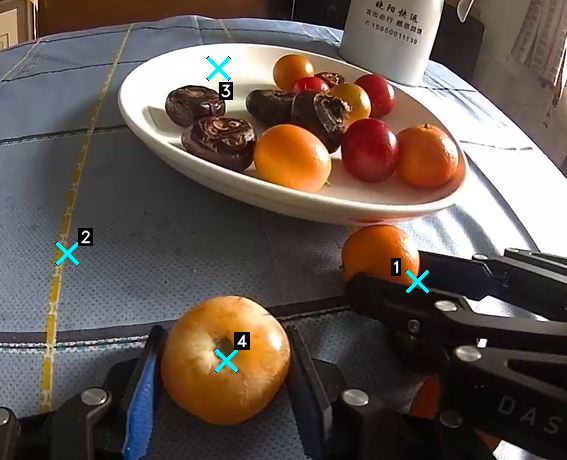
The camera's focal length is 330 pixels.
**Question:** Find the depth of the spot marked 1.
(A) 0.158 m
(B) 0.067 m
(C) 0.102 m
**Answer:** (A)

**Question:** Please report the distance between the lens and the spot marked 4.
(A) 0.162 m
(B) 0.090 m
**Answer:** (B)

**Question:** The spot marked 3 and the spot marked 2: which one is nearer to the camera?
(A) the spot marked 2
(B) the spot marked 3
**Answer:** (A)

